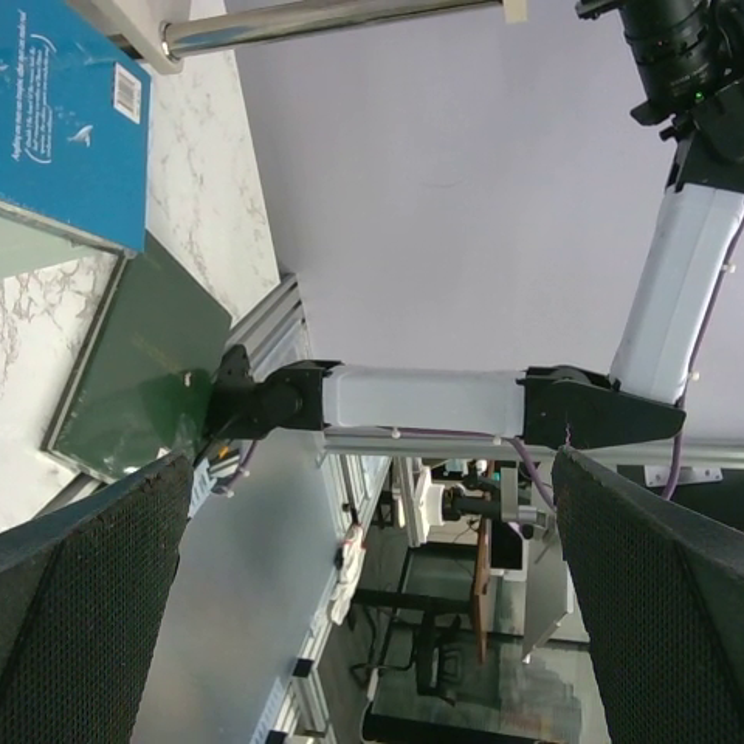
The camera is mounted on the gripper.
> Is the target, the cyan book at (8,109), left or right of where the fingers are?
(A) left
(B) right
(A)
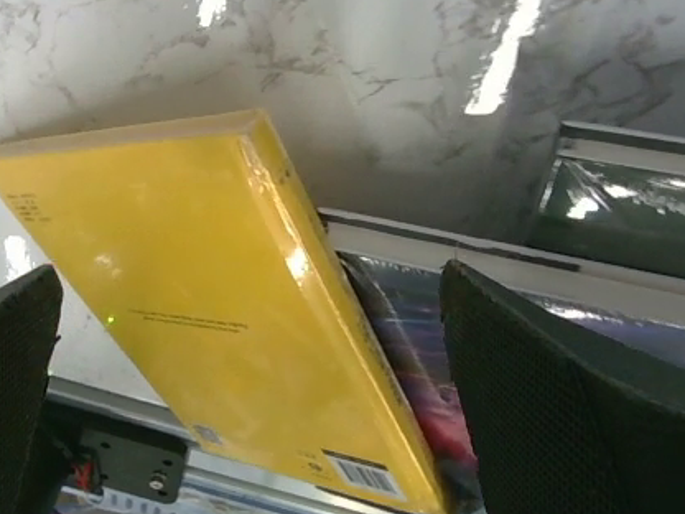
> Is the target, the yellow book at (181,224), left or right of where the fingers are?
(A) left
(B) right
(A)
